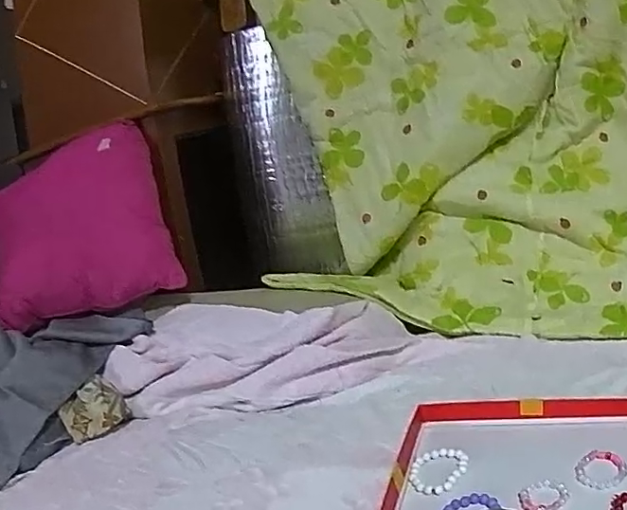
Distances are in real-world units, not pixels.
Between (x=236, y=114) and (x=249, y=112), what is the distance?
31 mm

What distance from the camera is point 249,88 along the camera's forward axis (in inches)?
50.14

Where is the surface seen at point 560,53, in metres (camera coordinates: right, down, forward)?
(0.426, -0.397, 0.978)

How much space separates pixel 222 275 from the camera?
1301mm

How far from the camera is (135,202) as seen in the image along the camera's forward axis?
3.445 ft

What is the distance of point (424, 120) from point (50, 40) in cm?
84.7

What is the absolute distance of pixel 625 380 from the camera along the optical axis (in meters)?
0.634

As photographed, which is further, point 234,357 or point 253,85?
point 253,85

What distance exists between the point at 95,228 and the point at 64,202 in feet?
0.319

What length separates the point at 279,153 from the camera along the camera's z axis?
1293 mm

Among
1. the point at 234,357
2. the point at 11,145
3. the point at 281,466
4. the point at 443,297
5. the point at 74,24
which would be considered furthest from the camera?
the point at 11,145

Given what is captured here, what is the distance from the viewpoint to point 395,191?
108.5 centimetres

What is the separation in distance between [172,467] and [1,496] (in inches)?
11.52

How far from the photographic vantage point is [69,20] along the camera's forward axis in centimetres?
113.4

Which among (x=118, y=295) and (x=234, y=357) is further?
(x=118, y=295)

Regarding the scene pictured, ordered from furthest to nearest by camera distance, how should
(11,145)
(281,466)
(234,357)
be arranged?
(11,145)
(234,357)
(281,466)

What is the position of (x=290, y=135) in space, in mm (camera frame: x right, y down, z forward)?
(-59, -265, 1273)

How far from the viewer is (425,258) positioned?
1.065 m

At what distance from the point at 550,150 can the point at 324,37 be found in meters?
0.498

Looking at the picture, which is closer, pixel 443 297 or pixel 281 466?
pixel 281 466

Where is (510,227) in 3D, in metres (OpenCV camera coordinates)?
(0.343, -0.056, 0.994)

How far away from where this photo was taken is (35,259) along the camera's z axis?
3.233 feet

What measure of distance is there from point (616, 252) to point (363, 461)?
59.7 cm
